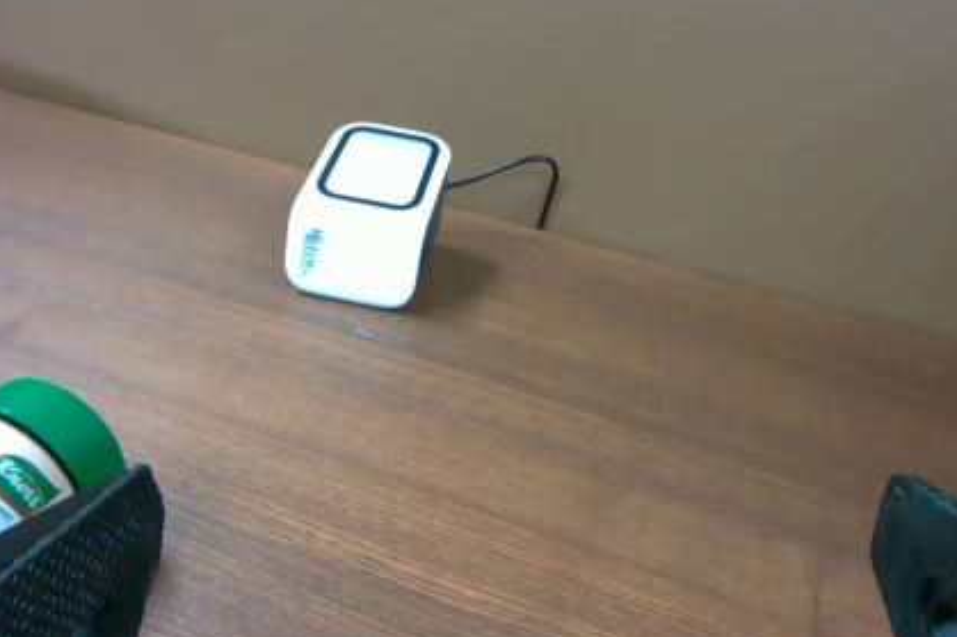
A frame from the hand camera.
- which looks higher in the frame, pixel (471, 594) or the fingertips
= The fingertips.
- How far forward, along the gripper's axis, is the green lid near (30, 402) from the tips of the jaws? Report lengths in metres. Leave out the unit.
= 0.150
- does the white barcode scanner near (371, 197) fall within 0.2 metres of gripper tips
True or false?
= False.
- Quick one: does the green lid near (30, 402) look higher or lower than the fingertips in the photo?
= Higher.
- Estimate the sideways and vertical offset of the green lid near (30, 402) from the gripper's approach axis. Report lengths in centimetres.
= left by 18.2; down by 9.8
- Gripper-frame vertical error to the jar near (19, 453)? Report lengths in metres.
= down by 0.103
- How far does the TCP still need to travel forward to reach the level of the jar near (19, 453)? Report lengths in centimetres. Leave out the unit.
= 12.8
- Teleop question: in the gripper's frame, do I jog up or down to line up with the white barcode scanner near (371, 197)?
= down
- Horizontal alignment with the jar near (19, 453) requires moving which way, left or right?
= left
